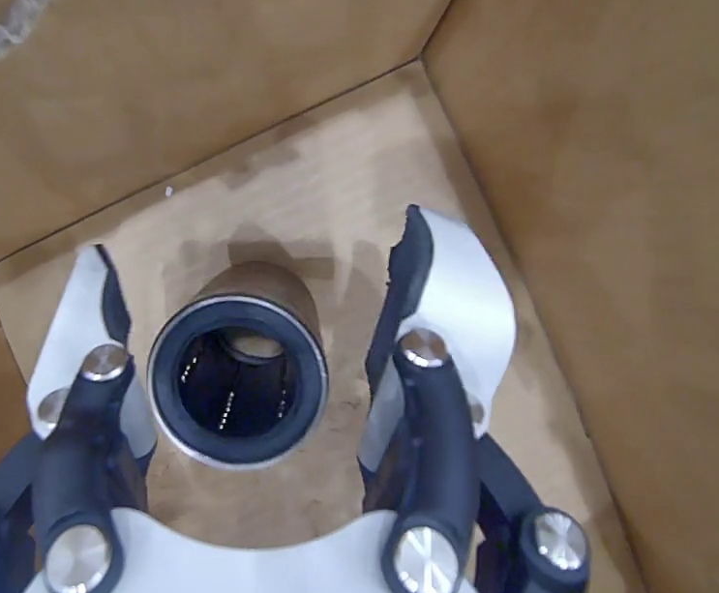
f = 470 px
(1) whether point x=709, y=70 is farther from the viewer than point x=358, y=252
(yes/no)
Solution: No.
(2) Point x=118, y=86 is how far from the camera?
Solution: 9 centimetres.
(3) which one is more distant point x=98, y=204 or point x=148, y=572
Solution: Point x=98, y=204.
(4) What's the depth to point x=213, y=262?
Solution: 19 centimetres.
